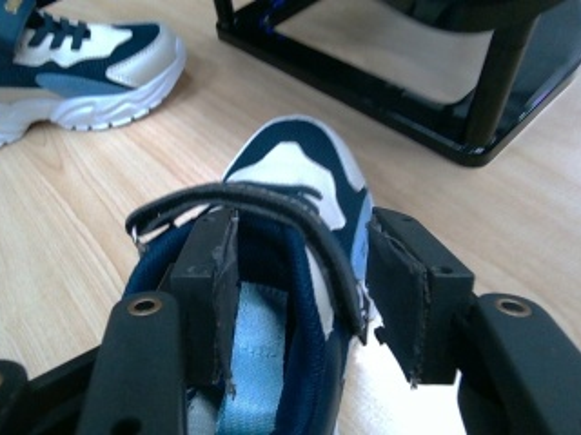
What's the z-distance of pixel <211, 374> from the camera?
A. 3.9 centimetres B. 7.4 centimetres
B. 7.4 centimetres
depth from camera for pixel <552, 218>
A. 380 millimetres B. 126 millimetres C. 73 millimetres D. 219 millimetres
D. 219 millimetres
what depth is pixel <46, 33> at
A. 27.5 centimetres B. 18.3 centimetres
A. 27.5 centimetres
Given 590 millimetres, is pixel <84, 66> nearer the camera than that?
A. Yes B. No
A. Yes
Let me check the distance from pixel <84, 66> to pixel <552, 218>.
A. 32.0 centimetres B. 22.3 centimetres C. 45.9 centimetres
A. 32.0 centimetres
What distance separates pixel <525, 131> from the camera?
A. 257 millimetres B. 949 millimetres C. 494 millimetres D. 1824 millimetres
A. 257 millimetres
